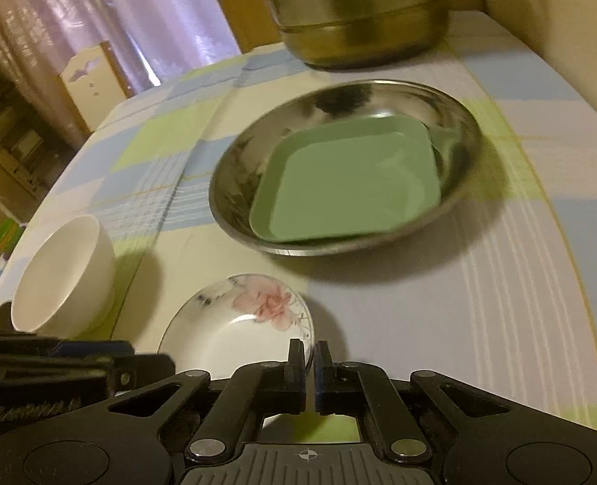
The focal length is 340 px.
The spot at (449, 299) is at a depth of 18 cm.
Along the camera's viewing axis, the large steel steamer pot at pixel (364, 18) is 34 cm out.
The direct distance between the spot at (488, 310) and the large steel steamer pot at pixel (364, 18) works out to 35 cm.
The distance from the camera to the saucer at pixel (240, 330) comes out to 19 cm.
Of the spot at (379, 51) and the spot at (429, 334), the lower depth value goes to the spot at (429, 334).
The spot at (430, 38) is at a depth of 37 cm.
